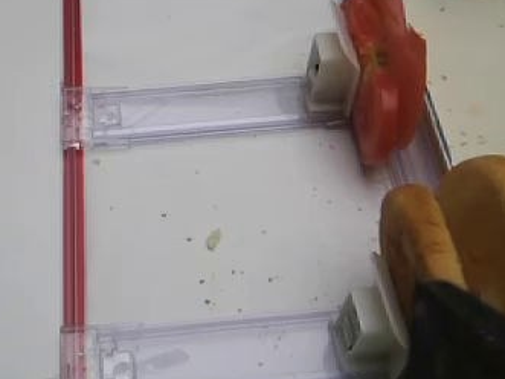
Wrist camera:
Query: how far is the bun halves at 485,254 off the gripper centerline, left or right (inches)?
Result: right 4.6 inches
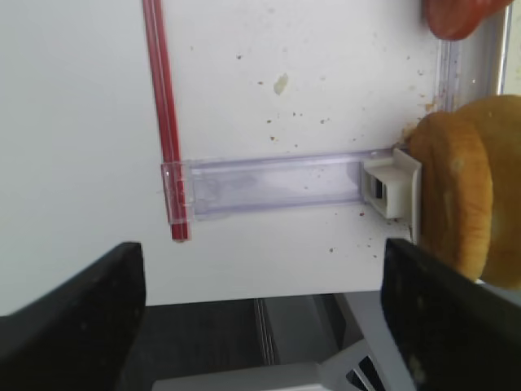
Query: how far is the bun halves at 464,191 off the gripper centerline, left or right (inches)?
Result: right 3.3 inches
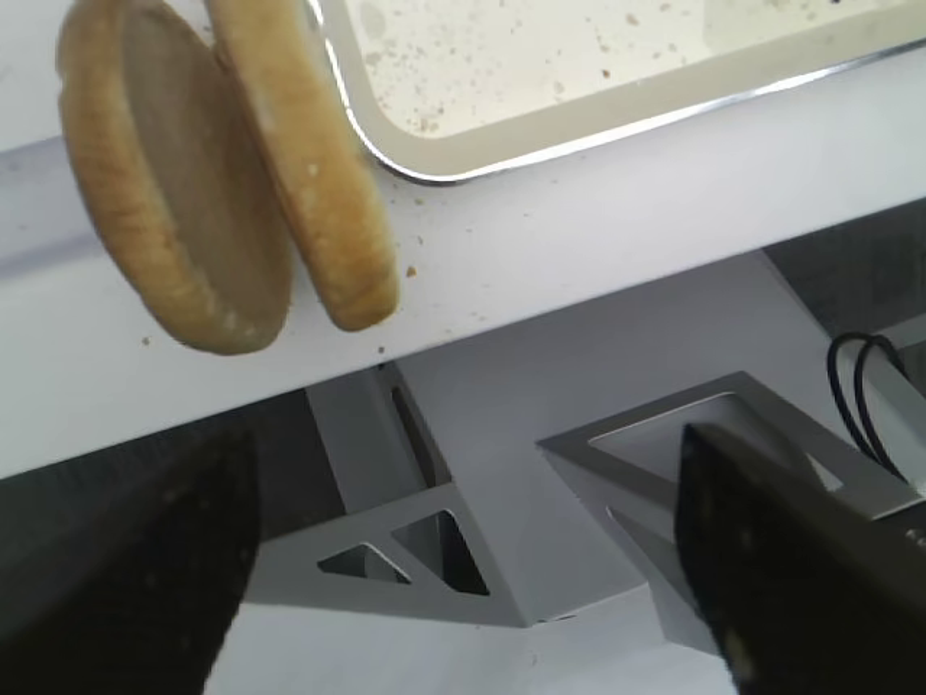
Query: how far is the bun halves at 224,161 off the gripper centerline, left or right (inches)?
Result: left 2.3 inches
